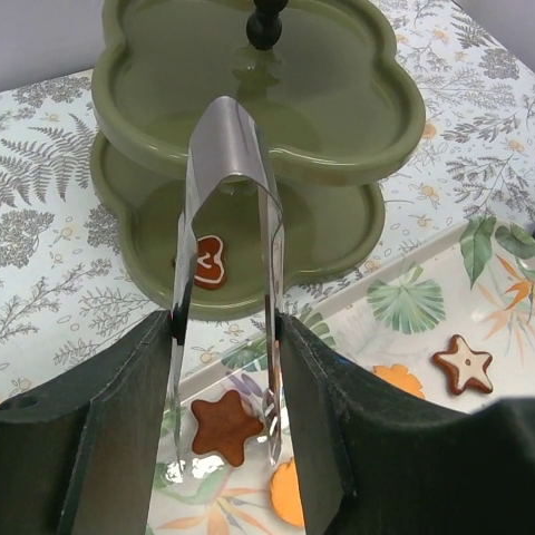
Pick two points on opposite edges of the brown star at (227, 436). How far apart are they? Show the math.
Actual span ≈ 4.5 cm
Edge pixels: (226, 394), (228, 462)
Span in pixels = √((228 - 226)² + (462 - 394)²) = 68 px
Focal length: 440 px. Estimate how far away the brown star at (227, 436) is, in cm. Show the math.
Depth = focal length · actual span / span in pixels = 440 · 4.5 / 68 = 29.1 cm
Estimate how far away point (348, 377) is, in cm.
9.0
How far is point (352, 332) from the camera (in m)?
0.36
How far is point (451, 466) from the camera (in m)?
0.04
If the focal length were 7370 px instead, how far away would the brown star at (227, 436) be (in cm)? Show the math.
Depth = focal length · actual span / span in pixels = 7370 · 4.5 / 68 = 487.7 cm
